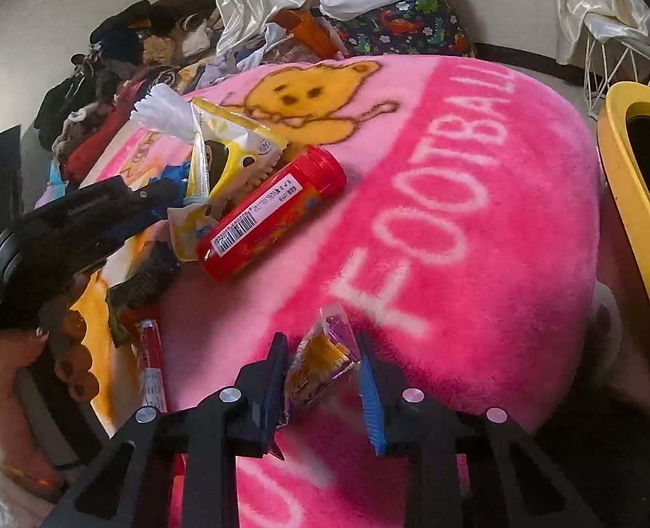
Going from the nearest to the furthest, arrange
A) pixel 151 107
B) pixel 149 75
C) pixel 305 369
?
1. pixel 305 369
2. pixel 151 107
3. pixel 149 75

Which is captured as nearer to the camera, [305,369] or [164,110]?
[305,369]

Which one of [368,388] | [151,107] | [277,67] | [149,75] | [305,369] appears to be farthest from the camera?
[149,75]

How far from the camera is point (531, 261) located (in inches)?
4.10

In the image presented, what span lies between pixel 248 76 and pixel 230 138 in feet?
0.72

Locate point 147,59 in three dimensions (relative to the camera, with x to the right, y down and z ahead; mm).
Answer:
(-931, -1098, 967)

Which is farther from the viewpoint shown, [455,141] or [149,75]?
[149,75]

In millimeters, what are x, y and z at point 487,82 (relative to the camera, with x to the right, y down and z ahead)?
(127, -143, 160)

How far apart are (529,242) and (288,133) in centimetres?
19.7

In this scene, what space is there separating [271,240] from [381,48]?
105.7 centimetres

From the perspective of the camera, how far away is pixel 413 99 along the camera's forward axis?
0.18 m

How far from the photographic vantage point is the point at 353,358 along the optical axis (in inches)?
4.01

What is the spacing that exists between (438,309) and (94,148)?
1.56 meters

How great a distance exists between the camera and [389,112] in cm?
18.3

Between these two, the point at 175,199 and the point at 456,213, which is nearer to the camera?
the point at 456,213

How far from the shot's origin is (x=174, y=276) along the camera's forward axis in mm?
178

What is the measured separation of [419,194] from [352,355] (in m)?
0.09

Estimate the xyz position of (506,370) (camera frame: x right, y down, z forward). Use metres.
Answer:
(0.075, 0.043, 0.092)

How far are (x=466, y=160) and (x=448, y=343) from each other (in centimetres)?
10.2

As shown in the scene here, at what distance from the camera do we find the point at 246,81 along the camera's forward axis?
11.60 inches

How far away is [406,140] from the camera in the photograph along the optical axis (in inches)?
6.40

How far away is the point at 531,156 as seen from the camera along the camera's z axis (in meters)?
0.12

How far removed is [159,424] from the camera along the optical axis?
0.06m
